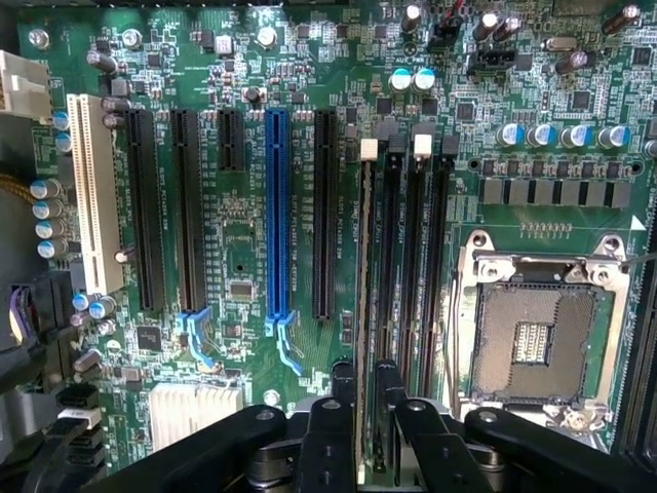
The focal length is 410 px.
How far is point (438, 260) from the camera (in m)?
0.176
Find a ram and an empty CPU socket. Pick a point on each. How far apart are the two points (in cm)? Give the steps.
Ram: pixel (362, 257), depth ~ 17.9 cm
Empty CPU socket: pixel (534, 339), depth ~ 18.3 cm
Offset across the image ~ 8.7 cm
Depth offset = 18.3 - 17.9 = 0.4 cm
Total distance = sqrt(offset across the image**2 + depth offset**2) = sqrt(8.7**2 + 0.4**2) = 8.7 cm
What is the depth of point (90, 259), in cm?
17.7
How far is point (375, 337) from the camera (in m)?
0.187
